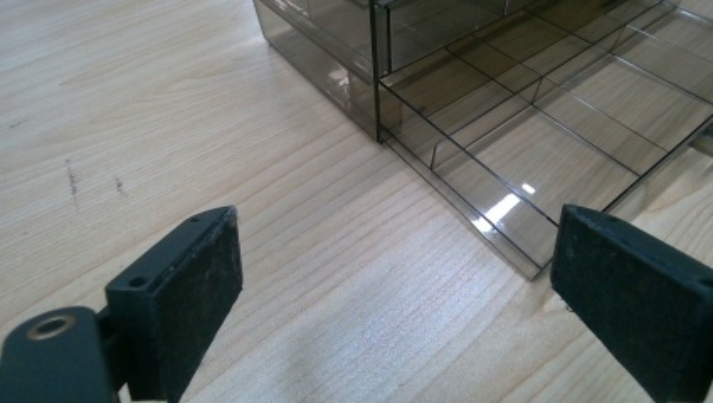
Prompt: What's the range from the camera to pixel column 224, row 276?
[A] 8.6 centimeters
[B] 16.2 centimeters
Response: A

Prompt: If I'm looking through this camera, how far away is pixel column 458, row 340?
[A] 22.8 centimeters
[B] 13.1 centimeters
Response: B

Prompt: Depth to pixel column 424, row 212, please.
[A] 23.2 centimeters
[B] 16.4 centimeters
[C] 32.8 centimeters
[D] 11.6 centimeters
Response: B

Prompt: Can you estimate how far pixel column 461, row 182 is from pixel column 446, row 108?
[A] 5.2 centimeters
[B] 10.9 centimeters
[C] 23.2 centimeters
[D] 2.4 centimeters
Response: A

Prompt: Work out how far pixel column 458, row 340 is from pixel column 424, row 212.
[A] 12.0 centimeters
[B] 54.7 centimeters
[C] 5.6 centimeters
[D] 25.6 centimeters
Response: C

